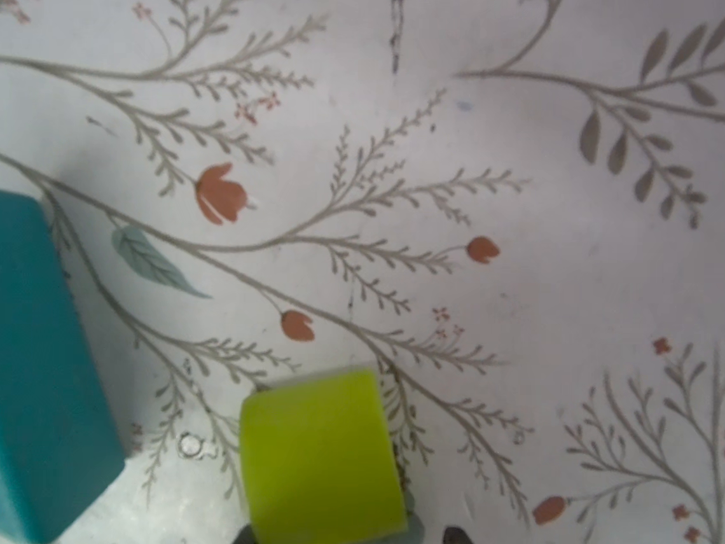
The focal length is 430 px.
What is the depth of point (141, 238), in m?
0.093
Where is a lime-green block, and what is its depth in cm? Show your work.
Location: (317, 463)
Endpoints: (244, 482), (391, 450)
Apparent size = sqrt((391 - 244)^2 + (482 - 450)^2) = 150 px
Real size: about 3.1 cm
Distance from the camera = focal length * real size / apparent size = 430 * 3.1 / 150 = 8.9 cm
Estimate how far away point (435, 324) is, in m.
0.098
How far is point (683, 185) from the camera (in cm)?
9.6
